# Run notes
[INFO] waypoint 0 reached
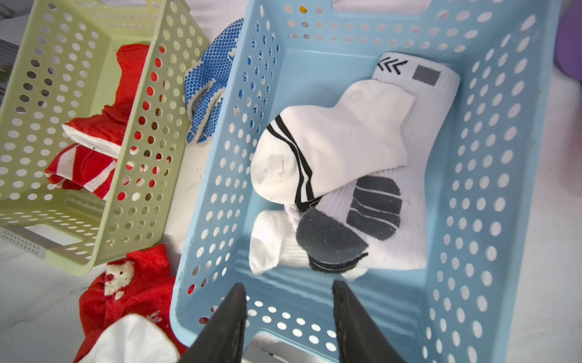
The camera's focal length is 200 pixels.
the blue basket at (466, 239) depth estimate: 15.3 centimeters
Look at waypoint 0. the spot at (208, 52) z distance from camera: 26.4 centimeters
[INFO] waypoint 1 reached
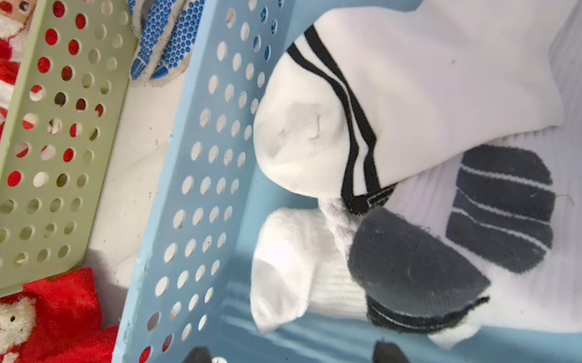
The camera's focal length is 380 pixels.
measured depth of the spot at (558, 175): 16.4 centimeters
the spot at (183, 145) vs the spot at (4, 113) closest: the spot at (183, 145)
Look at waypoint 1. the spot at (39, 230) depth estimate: 22.8 centimeters
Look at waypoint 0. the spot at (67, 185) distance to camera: 28.9 centimeters
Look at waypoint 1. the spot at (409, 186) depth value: 16.5 centimeters
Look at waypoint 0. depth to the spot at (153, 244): 25.6 centimeters
